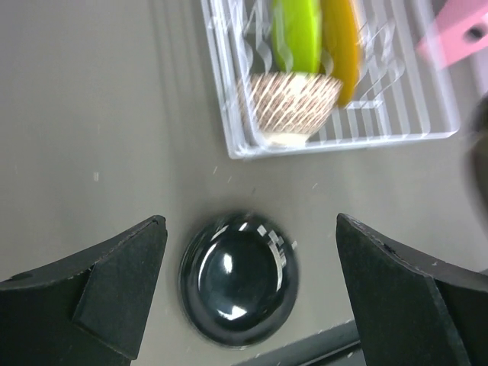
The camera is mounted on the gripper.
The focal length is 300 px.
Lateral offset direction of the black plate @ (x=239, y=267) relative to the TCP: left or right? Left.
Lateral offset direction of the beige lattice-patterned bowl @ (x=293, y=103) relative to the TCP: left or right? Right.
Along the gripper's pointing direction, how far is the fingertip plane from the black plate? (in meters) About 0.069 meters.
How far in the gripper's pointing direction does the beige lattice-patterned bowl lie beyond the fingertips? (in meters) About 0.153 meters.
